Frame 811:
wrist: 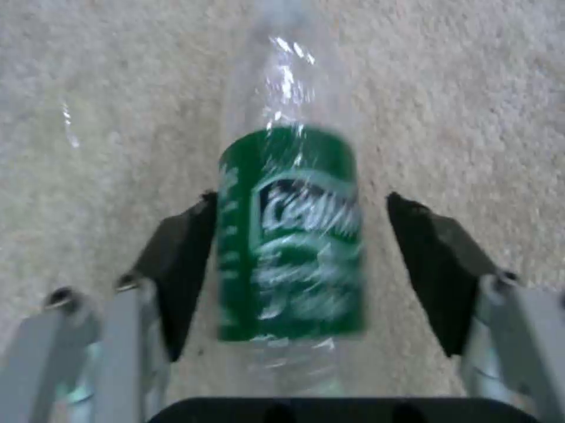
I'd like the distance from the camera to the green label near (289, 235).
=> 10.4 centimetres
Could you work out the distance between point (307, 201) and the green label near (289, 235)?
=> 1.2 centimetres
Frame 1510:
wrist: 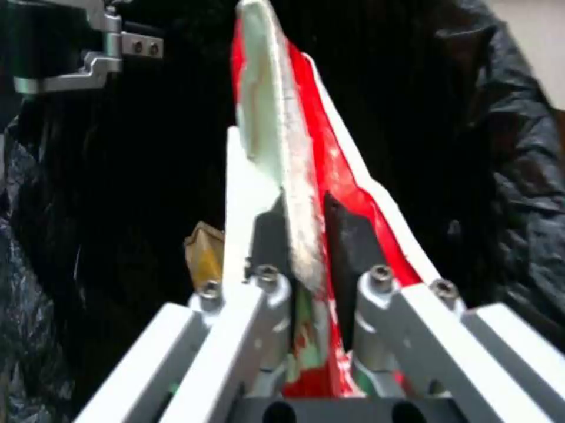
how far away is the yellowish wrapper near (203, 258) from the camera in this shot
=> 23.1 centimetres
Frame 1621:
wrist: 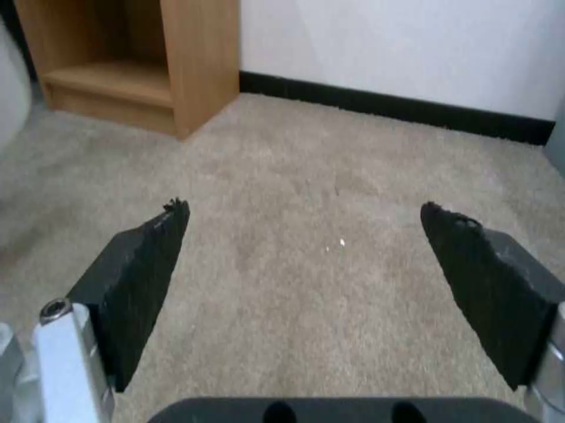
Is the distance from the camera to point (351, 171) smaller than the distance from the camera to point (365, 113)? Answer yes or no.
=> Yes
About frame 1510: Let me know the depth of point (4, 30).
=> 12.9 centimetres
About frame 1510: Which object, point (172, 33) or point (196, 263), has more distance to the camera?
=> Point (196, 263)
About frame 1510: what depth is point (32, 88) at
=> 13.9 centimetres
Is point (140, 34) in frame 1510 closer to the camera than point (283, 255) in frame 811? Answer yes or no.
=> No
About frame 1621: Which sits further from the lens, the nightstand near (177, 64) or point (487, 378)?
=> The nightstand near (177, 64)
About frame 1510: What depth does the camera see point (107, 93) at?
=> 18.8 centimetres
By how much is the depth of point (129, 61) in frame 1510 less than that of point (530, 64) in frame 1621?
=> 47.7 centimetres
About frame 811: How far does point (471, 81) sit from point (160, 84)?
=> 18.1 centimetres
